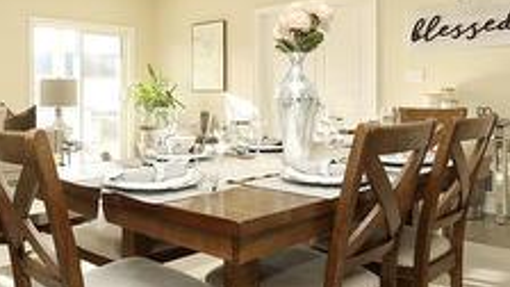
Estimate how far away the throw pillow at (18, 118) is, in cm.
488.7
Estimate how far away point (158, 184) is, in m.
1.58
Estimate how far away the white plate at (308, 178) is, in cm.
168.3
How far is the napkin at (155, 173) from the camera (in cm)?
170.7
